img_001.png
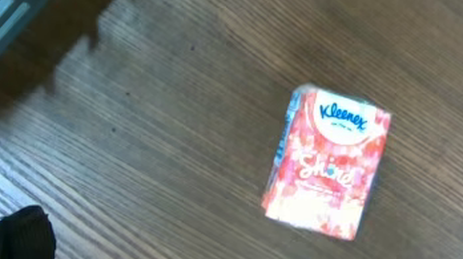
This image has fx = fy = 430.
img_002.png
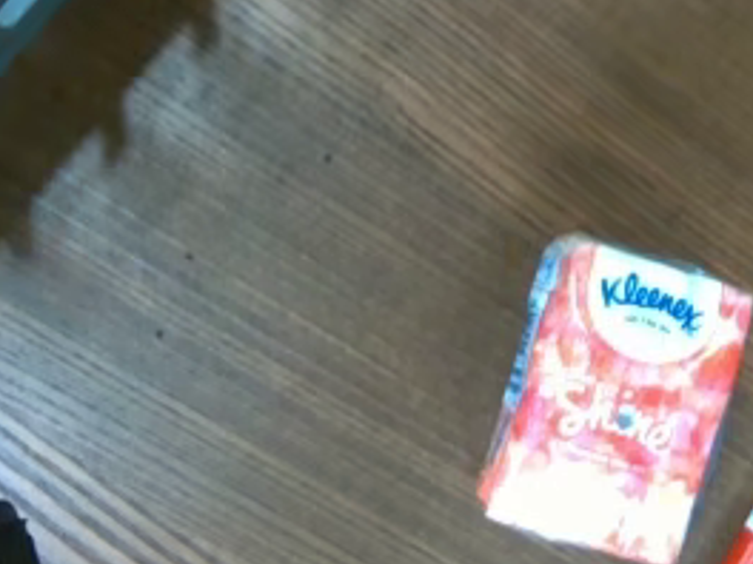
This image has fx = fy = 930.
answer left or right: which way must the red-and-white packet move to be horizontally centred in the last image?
left

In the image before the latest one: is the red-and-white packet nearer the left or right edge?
right

